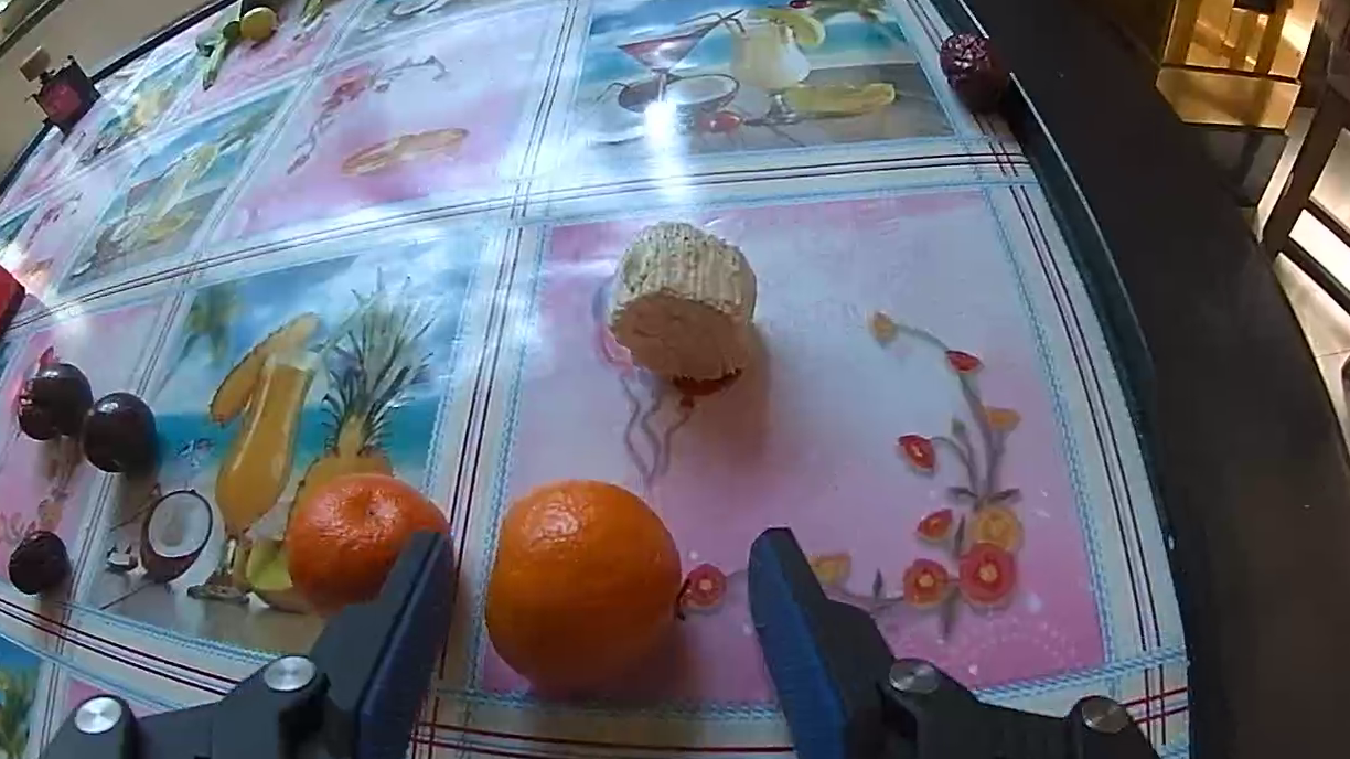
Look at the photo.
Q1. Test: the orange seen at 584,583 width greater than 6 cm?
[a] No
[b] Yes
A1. [a]

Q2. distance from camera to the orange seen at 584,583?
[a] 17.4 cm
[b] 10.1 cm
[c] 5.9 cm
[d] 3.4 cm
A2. [b]

